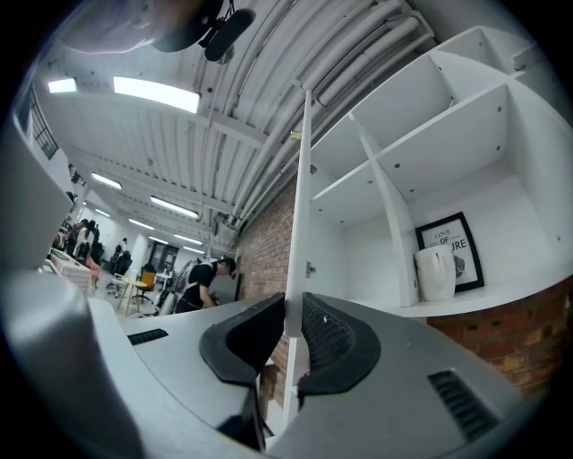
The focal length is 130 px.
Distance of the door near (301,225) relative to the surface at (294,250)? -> 1 inch
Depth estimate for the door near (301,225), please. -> 5 inches
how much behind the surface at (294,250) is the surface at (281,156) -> 45 inches
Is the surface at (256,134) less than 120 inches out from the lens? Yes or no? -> yes
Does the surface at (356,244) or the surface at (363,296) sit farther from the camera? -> the surface at (356,244)
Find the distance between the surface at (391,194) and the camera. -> 9 inches
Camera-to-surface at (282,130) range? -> 40 inches
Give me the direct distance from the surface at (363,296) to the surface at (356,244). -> 8 inches
